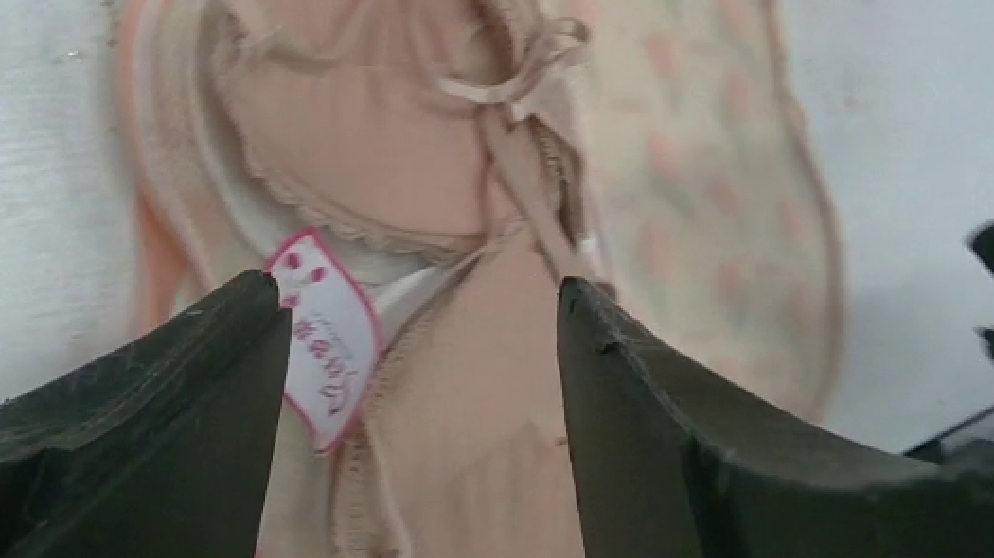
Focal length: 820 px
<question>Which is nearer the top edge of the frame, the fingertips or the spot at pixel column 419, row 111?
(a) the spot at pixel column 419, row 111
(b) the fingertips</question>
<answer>(a)</answer>
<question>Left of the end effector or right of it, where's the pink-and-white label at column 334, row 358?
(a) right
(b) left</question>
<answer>(b)</answer>
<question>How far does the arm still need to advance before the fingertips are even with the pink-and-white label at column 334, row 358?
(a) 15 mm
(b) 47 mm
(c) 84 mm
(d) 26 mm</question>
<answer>(b)</answer>
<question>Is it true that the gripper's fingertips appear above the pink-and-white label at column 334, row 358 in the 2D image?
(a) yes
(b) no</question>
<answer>(a)</answer>
